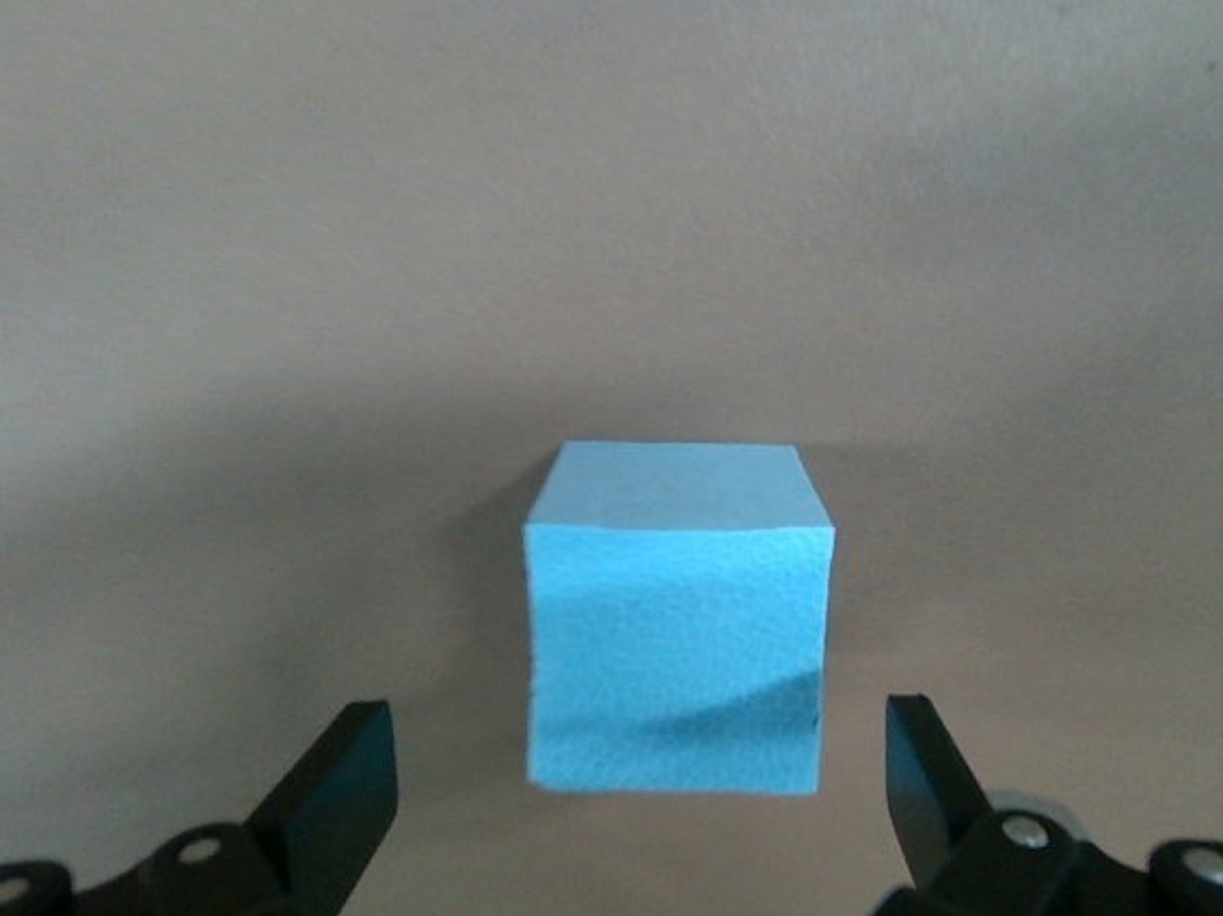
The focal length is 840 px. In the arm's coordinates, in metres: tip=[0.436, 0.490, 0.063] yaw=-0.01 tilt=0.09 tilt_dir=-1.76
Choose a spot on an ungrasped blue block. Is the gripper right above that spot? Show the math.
Ungrasped blue block: at (675, 616)
Where the gripper would land: (641, 713)
Offset right in the image: about 0.008 m
Offset up in the image: about 0.025 m
Image right, in the arm's axes = (cos(yaw), sin(yaw)) = (cos(-0.01), sin(-0.01)) = (1.000, -0.010)
Image up, in the arm's axes = (-sin(yaw), cos(yaw)) = (0.010, 1.000)
Move = offset right * image right + offset up * image up = 0.008 * (1.000, -0.010) + 0.025 * (0.010, 1.000) = (0.008, 0.025) m
New position = tip + move = (0.436, 0.490) + (0.008, 0.025) = (0.444, 0.515) m
Length of the move = sqrt(0.008^2 + 0.025^2) = 0.026 m
Lined up (within 0.02 m)? 0.026 >= 0.02, so no
